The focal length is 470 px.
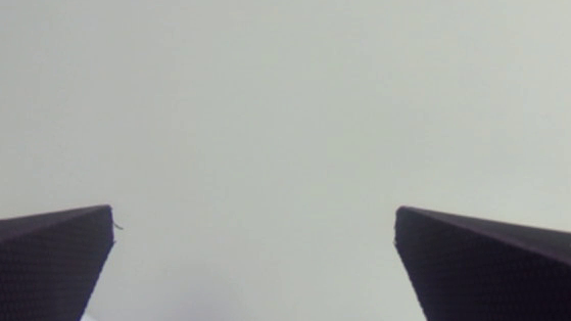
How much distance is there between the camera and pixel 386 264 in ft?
0.814

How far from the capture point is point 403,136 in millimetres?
278

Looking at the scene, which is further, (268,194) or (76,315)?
(268,194)

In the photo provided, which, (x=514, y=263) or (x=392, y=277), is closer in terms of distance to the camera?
(x=514, y=263)

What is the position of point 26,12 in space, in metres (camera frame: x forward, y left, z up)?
(0.352, 0.229, 0.125)

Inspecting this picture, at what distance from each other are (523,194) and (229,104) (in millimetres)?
192

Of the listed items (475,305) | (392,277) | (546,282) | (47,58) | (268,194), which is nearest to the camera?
(546,282)

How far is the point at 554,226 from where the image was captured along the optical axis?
24.6 cm

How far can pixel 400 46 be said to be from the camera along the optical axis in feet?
1.000

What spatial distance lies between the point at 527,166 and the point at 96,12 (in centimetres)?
33.5

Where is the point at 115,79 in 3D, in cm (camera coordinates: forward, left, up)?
(31.2, 11.9, 5.6)

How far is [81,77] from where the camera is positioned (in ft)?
1.034

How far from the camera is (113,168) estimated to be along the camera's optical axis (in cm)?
28.3

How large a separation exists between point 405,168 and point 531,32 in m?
0.151

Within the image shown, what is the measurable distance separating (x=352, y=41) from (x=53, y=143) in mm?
218

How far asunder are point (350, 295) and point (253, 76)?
152 millimetres

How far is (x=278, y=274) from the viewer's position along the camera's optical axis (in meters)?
0.250

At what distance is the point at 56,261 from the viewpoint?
3.27 inches

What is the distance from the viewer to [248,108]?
0.964ft

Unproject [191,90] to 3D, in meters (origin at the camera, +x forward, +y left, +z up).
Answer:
(0.303, 0.062, 0.046)

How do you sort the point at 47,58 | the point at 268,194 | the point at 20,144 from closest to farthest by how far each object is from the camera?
the point at 268,194
the point at 20,144
the point at 47,58

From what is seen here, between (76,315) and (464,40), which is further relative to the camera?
(464,40)

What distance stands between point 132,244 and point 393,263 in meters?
0.148
